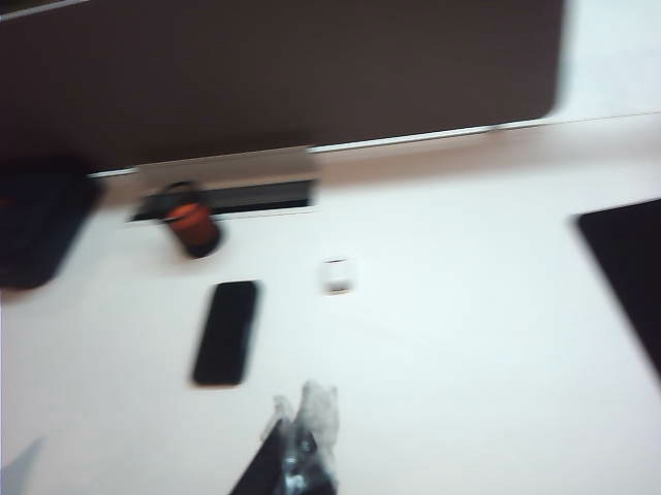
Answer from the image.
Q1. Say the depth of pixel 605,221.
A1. about 65.0 cm

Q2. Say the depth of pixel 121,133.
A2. about 88.8 cm

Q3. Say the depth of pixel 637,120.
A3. about 75.8 cm

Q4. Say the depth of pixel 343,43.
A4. about 70.5 cm

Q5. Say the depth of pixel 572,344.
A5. about 55.6 cm

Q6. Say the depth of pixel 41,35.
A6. about 73.1 cm

